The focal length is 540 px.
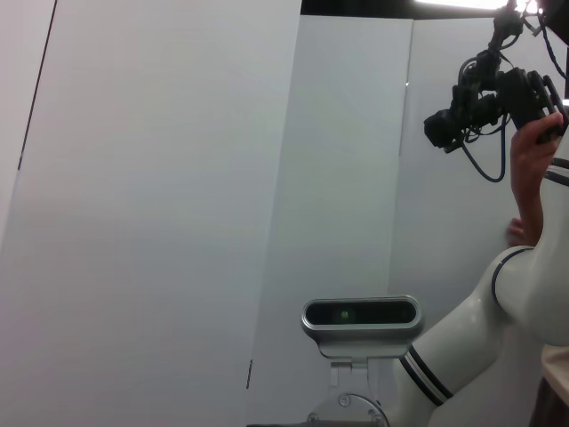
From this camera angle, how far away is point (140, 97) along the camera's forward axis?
88.0 cm

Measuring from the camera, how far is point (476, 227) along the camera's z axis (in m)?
1.344

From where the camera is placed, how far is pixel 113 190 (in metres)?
0.850

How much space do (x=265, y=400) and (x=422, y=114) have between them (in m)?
0.875

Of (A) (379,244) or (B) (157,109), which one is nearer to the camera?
(B) (157,109)

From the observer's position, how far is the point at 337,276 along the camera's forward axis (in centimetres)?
130.9

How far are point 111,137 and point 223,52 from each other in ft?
0.757

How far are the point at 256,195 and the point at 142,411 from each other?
0.365m

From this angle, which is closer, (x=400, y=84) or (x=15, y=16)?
(x=15, y=16)

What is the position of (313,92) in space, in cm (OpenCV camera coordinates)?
(9.1, -32.4, 142.6)

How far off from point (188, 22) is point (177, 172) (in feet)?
0.840

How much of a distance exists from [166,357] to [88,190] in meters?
0.283

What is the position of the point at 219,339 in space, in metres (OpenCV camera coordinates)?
(-0.090, 0.188, 0.824)

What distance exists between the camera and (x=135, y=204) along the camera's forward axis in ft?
2.787

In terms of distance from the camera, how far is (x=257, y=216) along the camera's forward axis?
86.3 cm

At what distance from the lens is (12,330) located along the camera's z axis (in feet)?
2.624

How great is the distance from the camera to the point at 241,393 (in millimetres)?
813

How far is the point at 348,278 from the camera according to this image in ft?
4.294

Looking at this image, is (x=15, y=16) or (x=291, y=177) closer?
(x=15, y=16)

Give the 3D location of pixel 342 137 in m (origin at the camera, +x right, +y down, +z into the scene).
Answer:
(0.165, -0.203, 1.393)

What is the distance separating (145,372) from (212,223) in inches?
9.57
